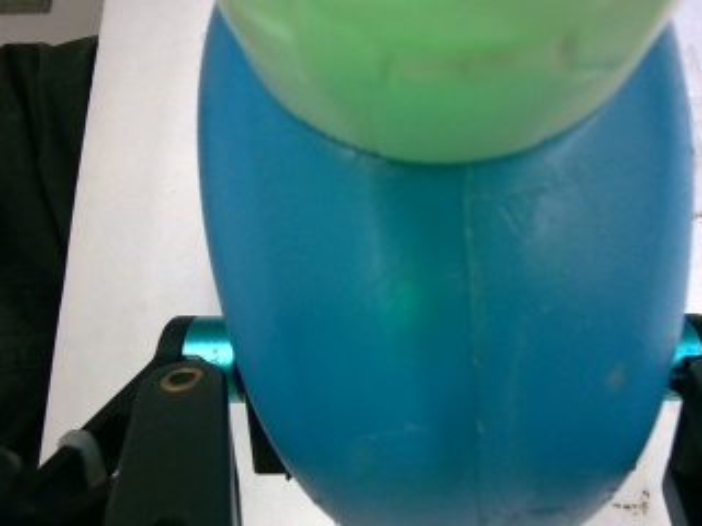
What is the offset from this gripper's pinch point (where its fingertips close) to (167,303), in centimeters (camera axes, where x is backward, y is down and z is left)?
(-10.9, 1.2, 9.8)

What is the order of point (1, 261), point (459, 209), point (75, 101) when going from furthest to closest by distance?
1. point (75, 101)
2. point (1, 261)
3. point (459, 209)

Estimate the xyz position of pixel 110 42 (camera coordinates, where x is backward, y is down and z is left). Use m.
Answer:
(-0.267, -0.121, 0.131)

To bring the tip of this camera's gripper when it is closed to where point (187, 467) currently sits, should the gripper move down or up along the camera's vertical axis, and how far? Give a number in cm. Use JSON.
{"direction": "down", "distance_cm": 1.7}

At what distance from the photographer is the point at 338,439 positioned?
0.06 meters

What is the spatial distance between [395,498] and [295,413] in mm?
18

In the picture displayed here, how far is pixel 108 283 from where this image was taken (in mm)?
228

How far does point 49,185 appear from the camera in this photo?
26.5 cm

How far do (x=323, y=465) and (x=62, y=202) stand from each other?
255 mm

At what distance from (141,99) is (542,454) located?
260 millimetres

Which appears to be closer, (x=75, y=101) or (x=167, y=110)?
(x=167, y=110)

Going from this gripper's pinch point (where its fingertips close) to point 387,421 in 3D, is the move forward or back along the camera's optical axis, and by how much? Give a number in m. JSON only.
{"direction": "back", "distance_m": 0.054}

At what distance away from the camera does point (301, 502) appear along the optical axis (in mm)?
191

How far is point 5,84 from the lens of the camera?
0.28 m

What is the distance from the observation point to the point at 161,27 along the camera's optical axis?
0.869 feet

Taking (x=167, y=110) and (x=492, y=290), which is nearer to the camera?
(x=492, y=290)

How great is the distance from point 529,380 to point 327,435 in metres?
0.03

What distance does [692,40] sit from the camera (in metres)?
0.22

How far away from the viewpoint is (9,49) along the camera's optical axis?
0.30 m

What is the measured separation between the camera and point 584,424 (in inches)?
2.33

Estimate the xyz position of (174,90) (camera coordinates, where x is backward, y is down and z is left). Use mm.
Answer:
(-253, -90, 91)

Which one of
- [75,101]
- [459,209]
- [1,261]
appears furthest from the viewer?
[75,101]

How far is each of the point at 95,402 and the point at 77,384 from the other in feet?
0.04

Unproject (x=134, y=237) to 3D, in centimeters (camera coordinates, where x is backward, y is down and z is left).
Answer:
(-23.2, -1.2, 10.2)

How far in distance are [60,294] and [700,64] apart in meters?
0.33

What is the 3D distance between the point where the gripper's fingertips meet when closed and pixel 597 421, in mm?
57
